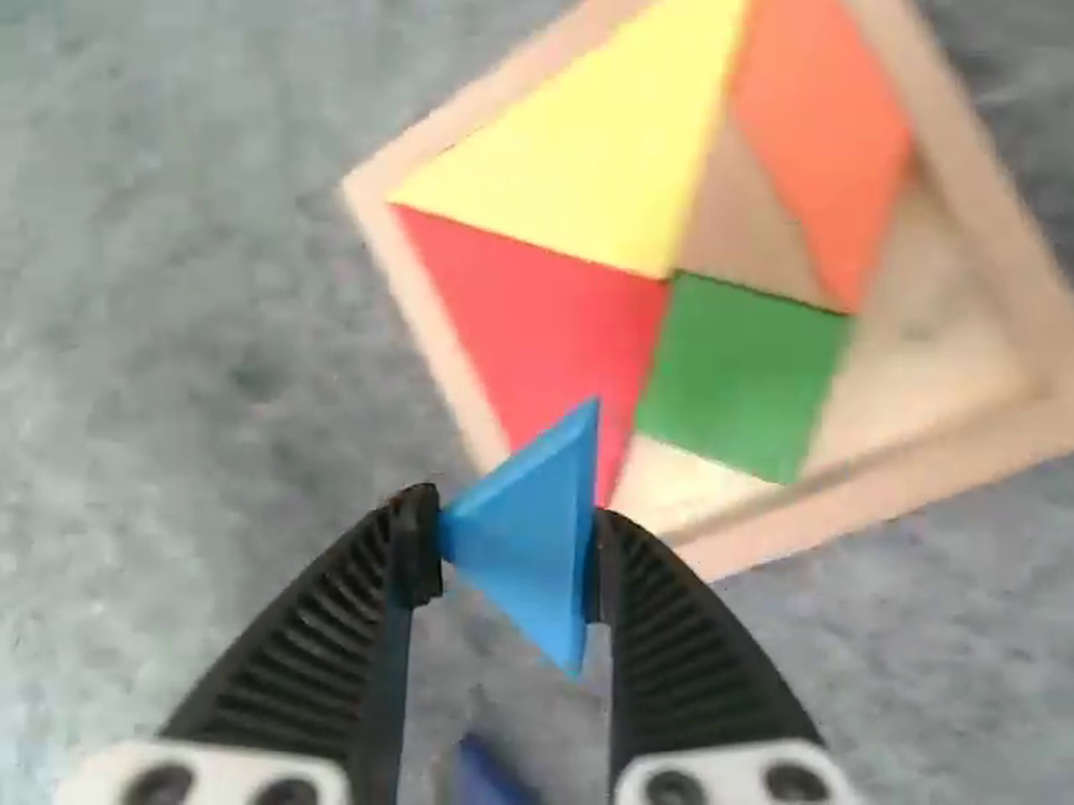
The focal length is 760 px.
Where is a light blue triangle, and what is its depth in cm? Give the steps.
Location: (542, 587)
Opposite edges: (440, 531), (592, 536)
Size in the image = √((592 − 440)² + (536 − 531)²) = 152 px
Physical size ≈ 2.5 cm
Distance = focal length × physical size ÷ size in the image = 760 × 2.5 ÷ 152 = 12.5 cm
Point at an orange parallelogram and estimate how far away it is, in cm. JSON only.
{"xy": [823, 133], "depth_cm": 15.9}
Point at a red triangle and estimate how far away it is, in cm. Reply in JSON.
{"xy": [527, 327], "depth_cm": 19.7}
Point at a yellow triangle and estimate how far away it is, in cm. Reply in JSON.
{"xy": [588, 161], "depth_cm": 18.4}
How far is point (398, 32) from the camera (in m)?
0.217
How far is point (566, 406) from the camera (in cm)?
19.4
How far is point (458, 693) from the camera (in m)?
0.223
